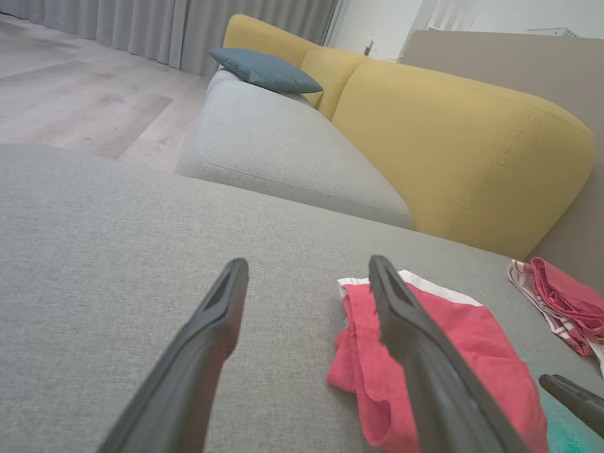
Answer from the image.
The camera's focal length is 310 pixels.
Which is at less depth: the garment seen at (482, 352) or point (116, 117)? garment seen at (482, 352)
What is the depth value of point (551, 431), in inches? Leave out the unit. 9.5
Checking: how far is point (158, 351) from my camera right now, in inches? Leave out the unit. 7.6
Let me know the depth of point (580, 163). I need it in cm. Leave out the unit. 66.4
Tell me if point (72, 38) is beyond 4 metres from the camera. no
